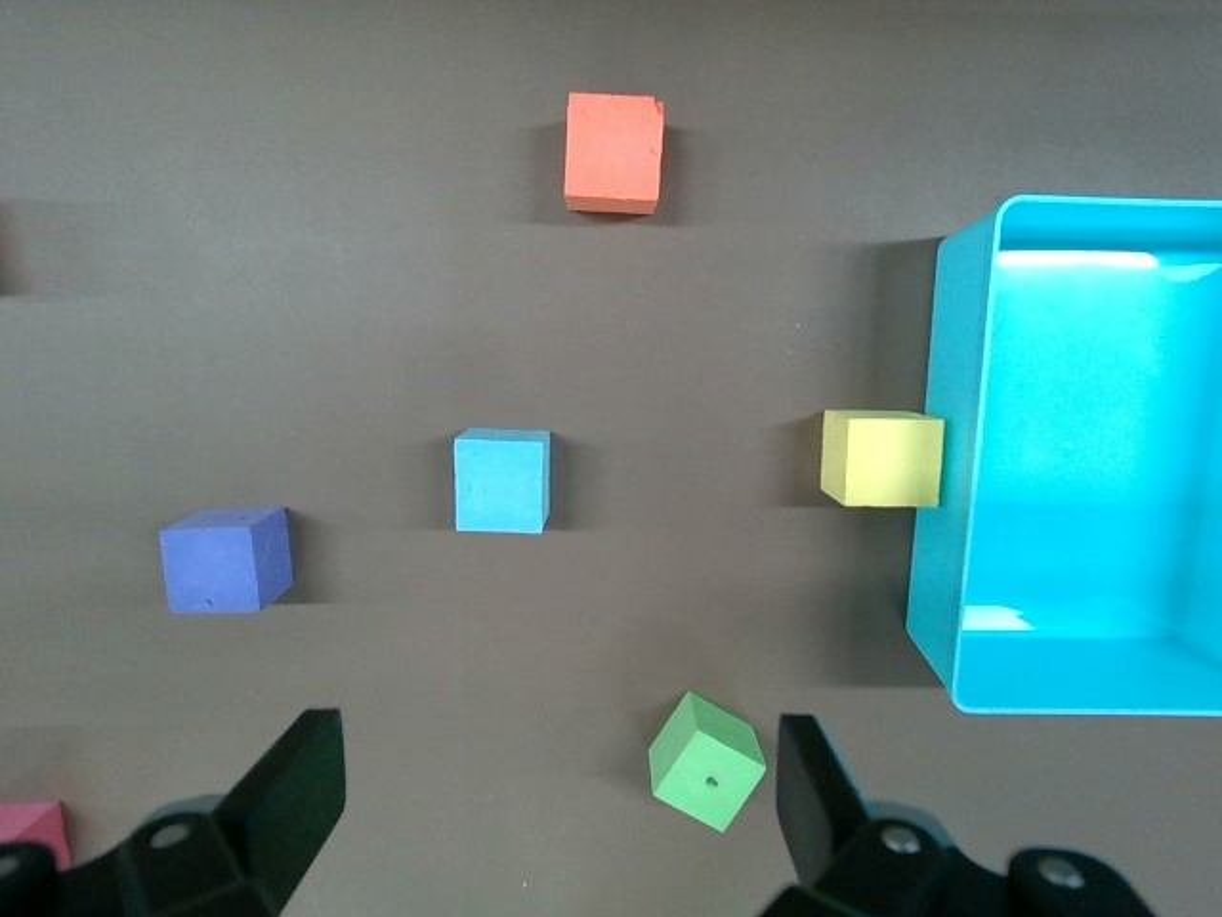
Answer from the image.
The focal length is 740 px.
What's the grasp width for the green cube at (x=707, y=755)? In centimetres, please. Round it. 8 cm
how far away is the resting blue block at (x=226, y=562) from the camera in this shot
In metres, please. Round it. 0.50 m
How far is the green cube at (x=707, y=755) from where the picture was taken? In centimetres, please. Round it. 53 cm
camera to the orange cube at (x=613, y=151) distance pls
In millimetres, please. 456 mm
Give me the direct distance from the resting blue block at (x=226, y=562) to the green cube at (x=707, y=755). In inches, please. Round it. 14 in
